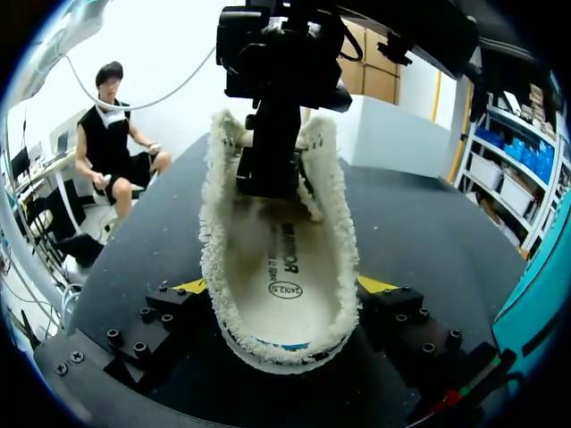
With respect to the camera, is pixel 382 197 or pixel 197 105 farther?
pixel 197 105

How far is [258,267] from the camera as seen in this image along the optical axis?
0.332 ft

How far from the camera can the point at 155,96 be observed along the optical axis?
1.077m

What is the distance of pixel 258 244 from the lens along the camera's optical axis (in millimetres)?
114

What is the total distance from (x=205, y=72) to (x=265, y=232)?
1585 mm

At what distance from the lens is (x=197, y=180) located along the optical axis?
9.88 inches

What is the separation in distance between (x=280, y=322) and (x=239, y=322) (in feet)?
0.062

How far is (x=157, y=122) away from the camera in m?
1.223

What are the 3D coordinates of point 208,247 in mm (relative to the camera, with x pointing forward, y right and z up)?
(78, -34, -15)

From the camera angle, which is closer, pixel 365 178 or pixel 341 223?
pixel 341 223

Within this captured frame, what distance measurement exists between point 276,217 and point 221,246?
57mm

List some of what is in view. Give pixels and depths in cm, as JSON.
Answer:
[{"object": "insole", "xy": [281, 259], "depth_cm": 10.7}]

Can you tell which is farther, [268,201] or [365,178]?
[365,178]

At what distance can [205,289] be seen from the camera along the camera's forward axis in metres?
0.088

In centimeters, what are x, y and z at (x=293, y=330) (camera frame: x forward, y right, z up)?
(7.1, 0.3, -5.0)

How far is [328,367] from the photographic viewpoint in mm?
78

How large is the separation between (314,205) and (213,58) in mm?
1596

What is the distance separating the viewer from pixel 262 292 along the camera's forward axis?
0.089 m
